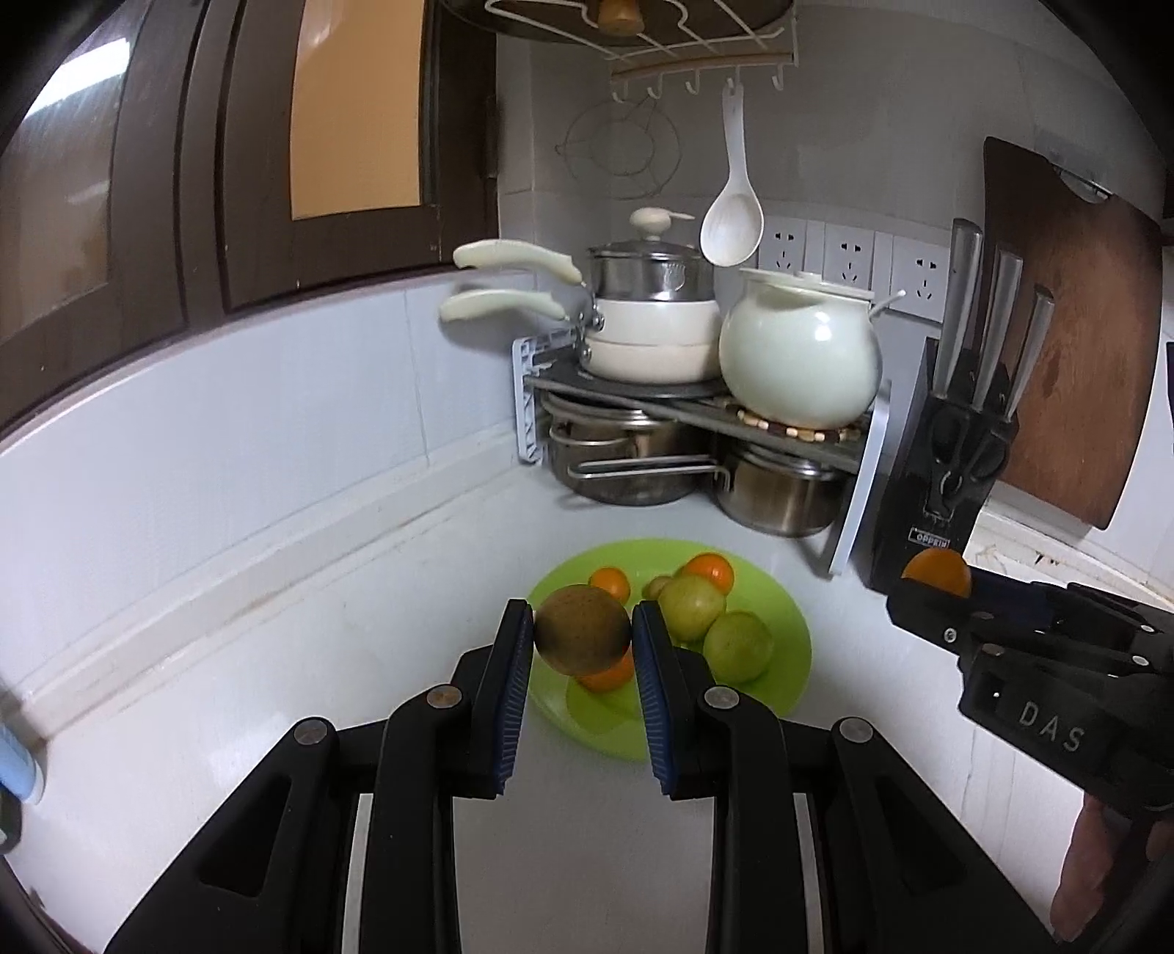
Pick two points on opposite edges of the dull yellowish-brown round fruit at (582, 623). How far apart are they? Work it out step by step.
Actual span ≈ 2.6 cm
Edge pixels: (582, 584), (582, 676)
Apparent span = 676 − 584 = 92 px
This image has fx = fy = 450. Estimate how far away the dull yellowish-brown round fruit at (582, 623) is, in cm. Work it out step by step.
Distance = focal length × actual span / apparent span = 450 × 2.6 / 92 = 12.7 cm
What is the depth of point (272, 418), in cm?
33.4
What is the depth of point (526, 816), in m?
0.213
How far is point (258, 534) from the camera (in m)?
0.351
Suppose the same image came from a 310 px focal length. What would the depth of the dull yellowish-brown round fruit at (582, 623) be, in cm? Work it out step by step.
Distance = focal length × actual span / apparent span = 310 × 2.6 / 92 = 8.8 cm
